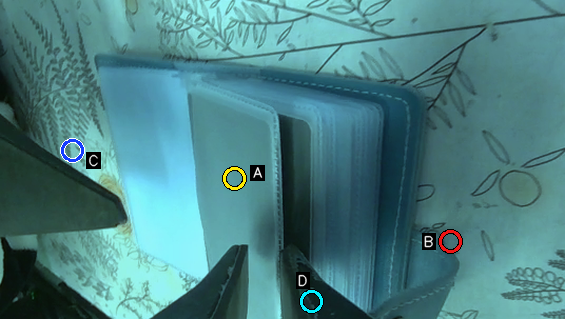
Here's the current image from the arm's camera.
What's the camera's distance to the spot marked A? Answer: 15.5 cm
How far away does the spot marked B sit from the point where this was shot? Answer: 12.7 cm
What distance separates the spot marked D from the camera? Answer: 9.2 cm
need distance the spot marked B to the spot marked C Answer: 25.2 cm
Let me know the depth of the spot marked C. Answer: 29.6 cm
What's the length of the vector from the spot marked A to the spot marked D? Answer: 7.0 cm
